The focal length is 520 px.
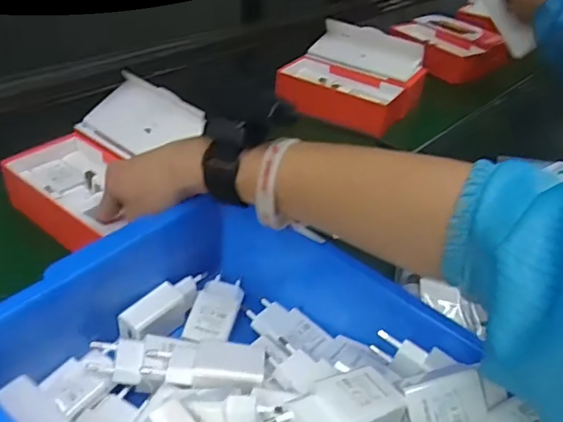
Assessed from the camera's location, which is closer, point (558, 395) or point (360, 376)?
point (558, 395)

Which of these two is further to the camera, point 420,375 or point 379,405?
point 420,375

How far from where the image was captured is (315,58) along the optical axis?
822 mm

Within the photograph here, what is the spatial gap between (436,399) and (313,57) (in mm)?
630

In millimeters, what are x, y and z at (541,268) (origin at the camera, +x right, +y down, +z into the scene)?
(119, 26, 237)

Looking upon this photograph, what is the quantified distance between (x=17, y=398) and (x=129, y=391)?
0.079m

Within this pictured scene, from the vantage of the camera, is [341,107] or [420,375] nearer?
[420,375]

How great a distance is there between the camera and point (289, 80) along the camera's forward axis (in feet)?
2.570

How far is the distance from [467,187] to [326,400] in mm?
141

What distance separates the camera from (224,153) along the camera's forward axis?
0.359m

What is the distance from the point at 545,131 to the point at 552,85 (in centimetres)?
8.7

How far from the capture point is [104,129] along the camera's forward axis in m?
0.573

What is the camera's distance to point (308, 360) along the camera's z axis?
376 millimetres

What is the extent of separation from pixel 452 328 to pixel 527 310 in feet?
0.373

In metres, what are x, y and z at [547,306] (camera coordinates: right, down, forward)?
(0.118, 0.042, 0.229)

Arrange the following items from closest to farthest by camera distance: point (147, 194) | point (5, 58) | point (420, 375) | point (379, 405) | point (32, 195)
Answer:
point (379, 405)
point (420, 375)
point (147, 194)
point (32, 195)
point (5, 58)

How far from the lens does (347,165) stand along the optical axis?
0.350 m

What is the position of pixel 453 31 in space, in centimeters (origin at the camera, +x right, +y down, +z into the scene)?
(35.1, -36.5, 105.5)

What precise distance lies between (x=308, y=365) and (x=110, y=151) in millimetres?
323

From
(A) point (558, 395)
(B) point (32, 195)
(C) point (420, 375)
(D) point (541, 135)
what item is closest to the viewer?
(A) point (558, 395)

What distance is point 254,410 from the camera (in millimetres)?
302

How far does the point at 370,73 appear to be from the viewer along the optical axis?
804 mm

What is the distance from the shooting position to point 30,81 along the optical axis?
767 millimetres
